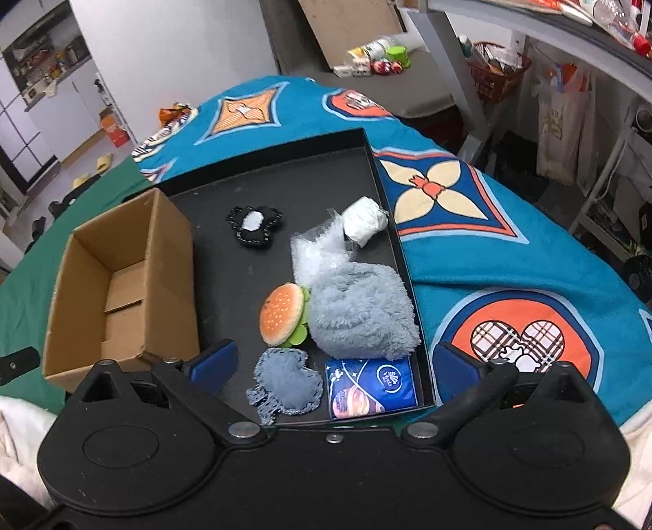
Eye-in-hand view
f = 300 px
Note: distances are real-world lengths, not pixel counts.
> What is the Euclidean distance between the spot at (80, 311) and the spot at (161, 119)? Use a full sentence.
The distance of the spot at (80, 311) from the spot at (161, 119) is about 1.286 m.
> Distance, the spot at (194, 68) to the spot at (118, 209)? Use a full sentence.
The 3D distance between the spot at (194, 68) and the spot at (118, 209) comes to 1.431 m.
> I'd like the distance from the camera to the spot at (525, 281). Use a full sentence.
The estimated depth of the spot at (525, 281) from the camera is 0.257 m.
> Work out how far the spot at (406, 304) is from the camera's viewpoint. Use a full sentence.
From the lens, the spot at (406, 304) is about 0.222 m away.
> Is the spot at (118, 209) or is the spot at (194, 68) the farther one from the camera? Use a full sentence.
Of the two, the spot at (118, 209) and the spot at (194, 68), the farther is the spot at (194, 68).
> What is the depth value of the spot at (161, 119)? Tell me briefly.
The depth of the spot at (161, 119) is 1.156 m.
